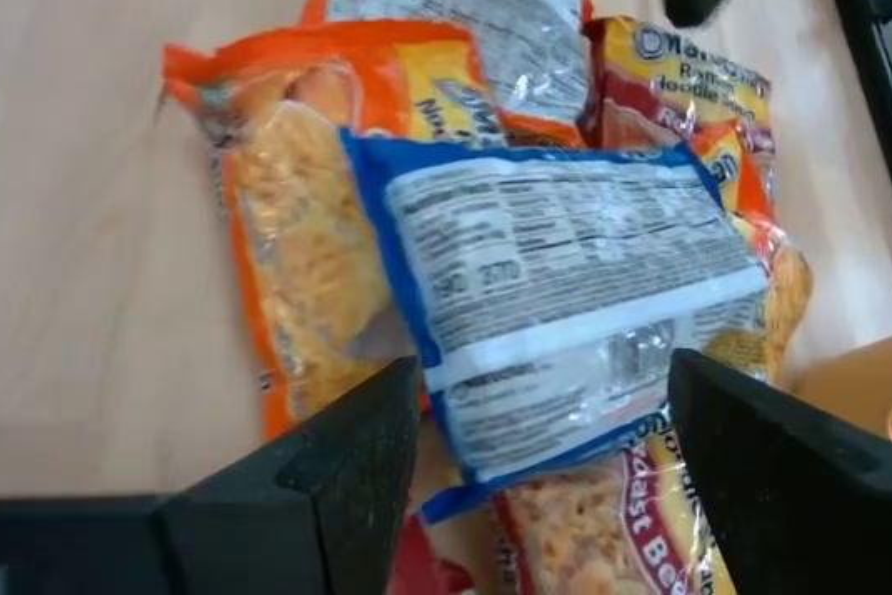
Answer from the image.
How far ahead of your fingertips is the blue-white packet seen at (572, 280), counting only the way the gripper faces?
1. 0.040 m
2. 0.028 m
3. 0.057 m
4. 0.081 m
3. 0.057 m

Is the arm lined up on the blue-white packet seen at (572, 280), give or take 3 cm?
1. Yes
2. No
1. Yes

